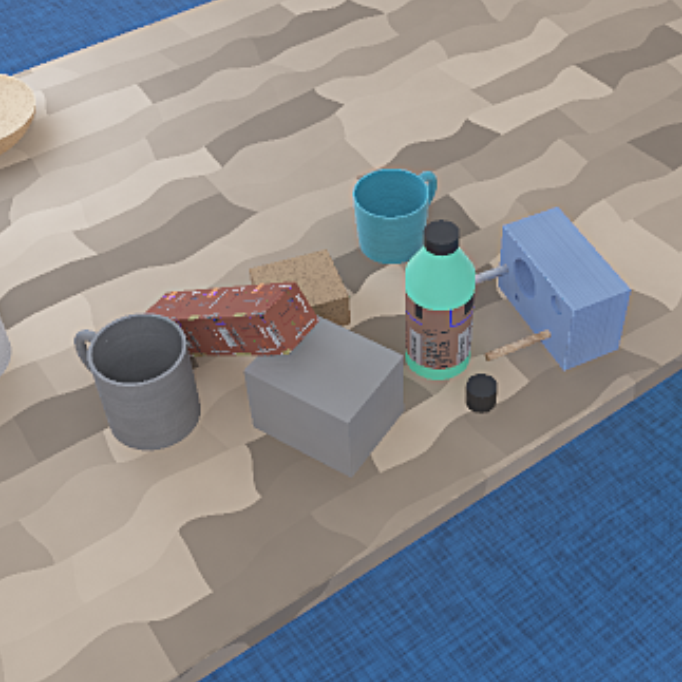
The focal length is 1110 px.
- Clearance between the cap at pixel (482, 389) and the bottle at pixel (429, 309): 0.023 m
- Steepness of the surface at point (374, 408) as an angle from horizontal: 89 degrees
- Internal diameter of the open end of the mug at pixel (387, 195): 0.071 m
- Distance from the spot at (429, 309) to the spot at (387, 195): 0.228 m
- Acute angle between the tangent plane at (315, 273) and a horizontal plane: 0 degrees
